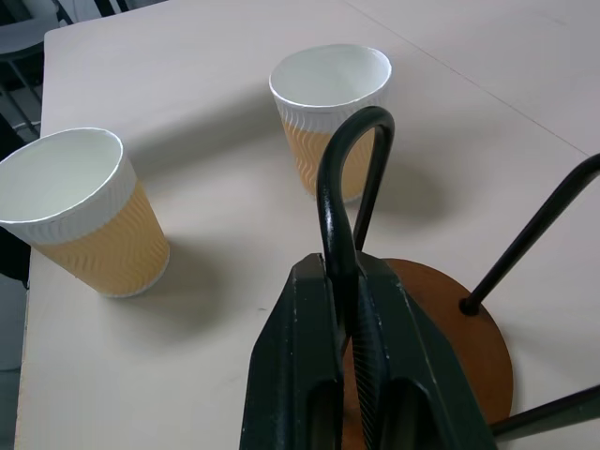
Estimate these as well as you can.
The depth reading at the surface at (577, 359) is 179 millimeters.
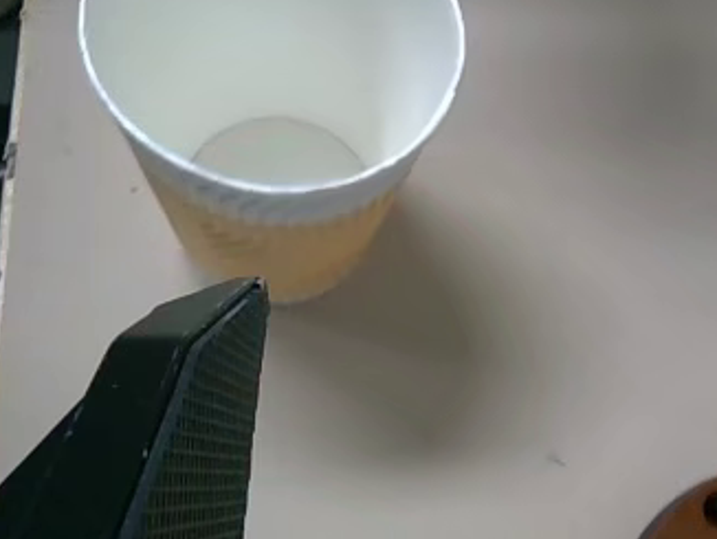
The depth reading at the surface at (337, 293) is 243 millimeters.
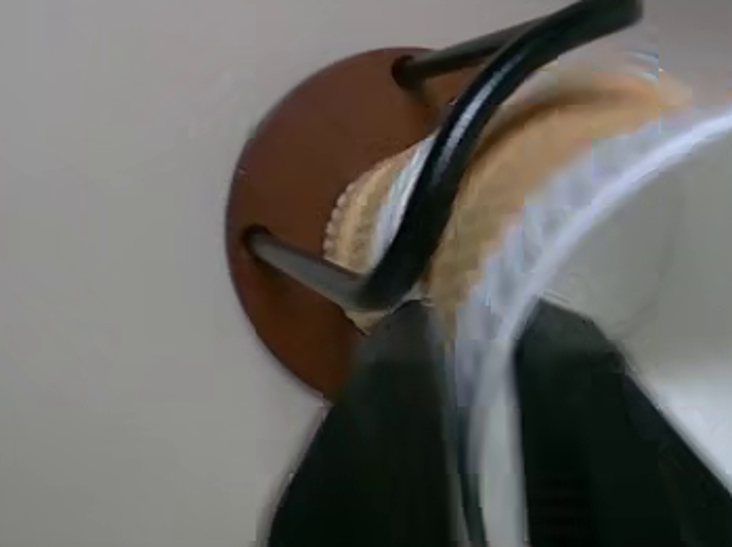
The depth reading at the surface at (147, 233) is 225 millimeters.
